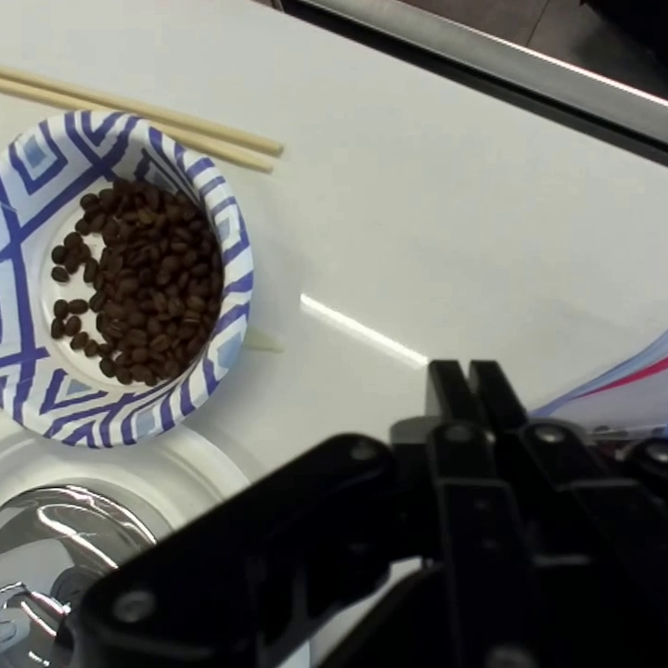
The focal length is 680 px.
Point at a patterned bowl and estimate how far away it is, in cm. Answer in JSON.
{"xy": [87, 147], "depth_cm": 31.5}
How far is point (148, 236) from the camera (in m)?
0.328
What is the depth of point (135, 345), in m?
0.335
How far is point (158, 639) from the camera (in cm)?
8.1
